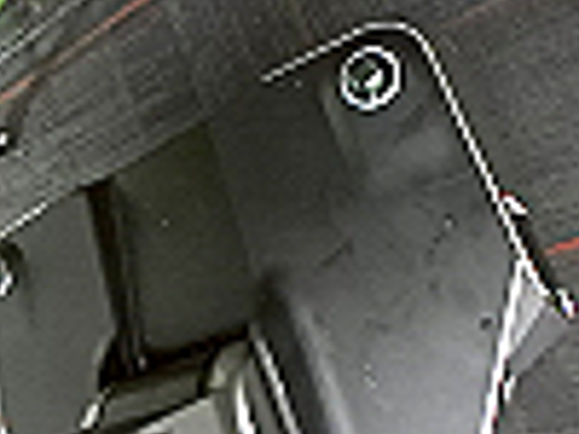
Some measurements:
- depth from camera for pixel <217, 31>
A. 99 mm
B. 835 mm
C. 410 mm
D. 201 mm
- B
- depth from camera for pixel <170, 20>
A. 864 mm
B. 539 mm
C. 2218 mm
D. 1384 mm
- A
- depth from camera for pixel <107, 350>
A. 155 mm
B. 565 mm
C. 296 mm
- B
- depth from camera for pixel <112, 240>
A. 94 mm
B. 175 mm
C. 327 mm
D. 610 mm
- D
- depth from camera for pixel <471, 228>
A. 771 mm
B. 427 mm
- B
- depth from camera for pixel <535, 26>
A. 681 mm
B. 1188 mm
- A
